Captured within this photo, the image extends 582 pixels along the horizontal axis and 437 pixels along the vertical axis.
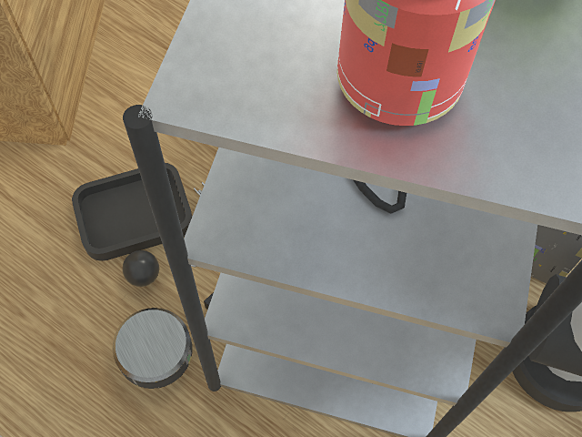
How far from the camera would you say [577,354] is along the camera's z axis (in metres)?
0.724

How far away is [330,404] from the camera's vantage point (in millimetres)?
806

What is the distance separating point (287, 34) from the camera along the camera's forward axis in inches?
15.66

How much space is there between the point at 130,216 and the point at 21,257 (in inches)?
5.44

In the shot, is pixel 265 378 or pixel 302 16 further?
pixel 265 378

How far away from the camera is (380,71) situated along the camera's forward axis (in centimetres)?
33.4

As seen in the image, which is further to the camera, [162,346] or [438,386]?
[162,346]

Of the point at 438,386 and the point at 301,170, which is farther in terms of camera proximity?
the point at 438,386

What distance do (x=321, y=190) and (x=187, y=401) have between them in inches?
14.77

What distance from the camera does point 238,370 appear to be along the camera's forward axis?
0.821 meters

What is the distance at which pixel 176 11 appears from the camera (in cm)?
107.7

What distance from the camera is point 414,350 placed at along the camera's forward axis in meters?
0.663

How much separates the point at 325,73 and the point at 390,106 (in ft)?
0.165

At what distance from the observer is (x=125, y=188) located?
3.069 ft

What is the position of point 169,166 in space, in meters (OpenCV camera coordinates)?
(-0.153, -0.066, 0.932)

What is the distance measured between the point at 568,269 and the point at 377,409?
269 mm

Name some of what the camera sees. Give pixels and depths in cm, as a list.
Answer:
- tray (123, 214): 91.8 cm

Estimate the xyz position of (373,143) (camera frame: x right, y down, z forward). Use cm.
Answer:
(4.1, -3.7, 36.6)
